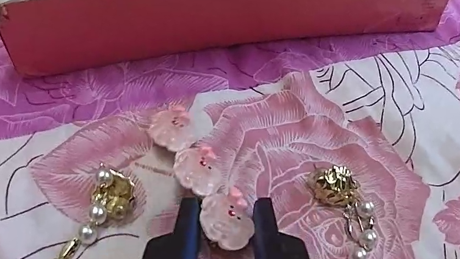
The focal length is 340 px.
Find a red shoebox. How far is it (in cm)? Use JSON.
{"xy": [163, 14], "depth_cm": 14.0}
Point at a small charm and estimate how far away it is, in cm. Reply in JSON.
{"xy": [227, 225], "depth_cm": 11.1}
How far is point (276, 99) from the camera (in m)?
0.155
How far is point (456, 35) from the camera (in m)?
0.200
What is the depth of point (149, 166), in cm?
12.9
